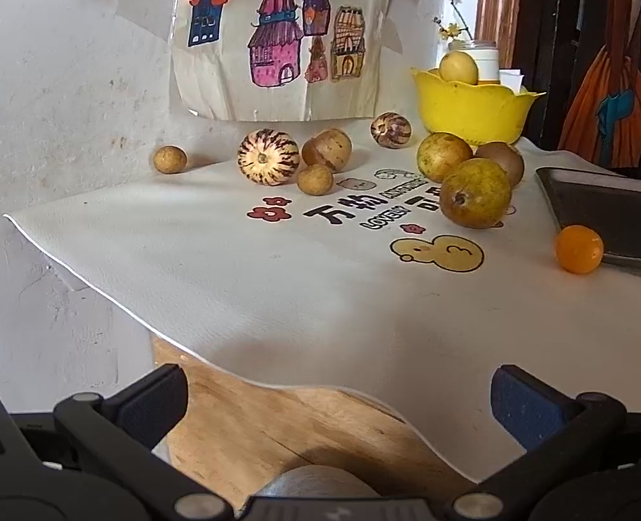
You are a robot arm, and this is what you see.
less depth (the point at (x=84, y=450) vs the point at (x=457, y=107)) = point at (x=84, y=450)
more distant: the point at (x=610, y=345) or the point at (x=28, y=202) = point at (x=28, y=202)
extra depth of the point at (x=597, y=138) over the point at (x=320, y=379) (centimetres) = 92.4
